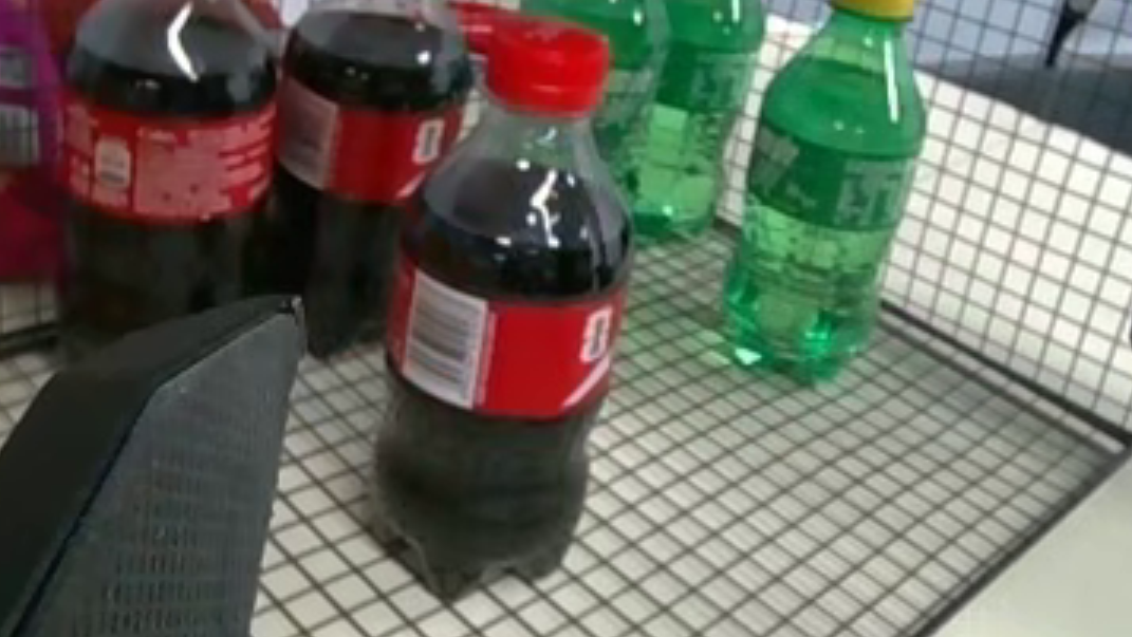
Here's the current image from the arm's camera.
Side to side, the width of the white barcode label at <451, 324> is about 20 mm.
